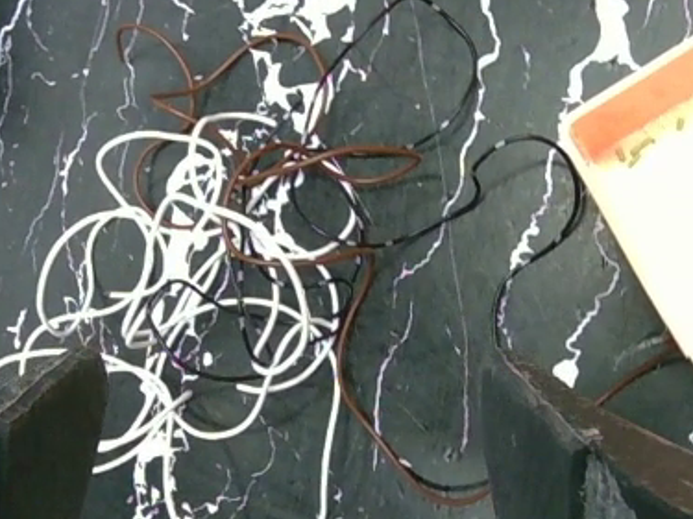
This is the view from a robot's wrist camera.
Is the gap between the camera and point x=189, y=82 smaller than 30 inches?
Yes
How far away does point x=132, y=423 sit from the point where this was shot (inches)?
Approximately 11.5 inches
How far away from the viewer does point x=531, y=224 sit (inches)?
Approximately 9.5 inches
